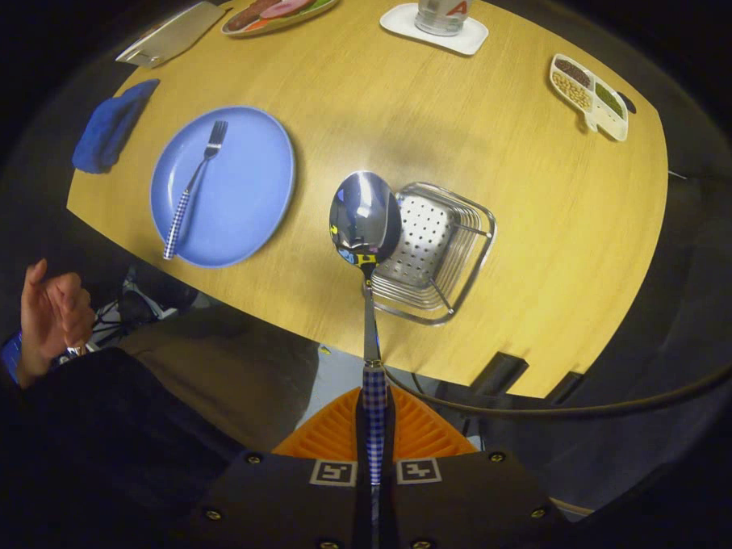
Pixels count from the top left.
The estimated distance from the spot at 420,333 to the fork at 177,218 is 329 mm.
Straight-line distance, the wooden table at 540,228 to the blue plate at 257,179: 323 mm.
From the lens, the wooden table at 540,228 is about 256 mm away.
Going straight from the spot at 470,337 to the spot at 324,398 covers 1063 mm.
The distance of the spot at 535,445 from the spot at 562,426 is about 141 mm.
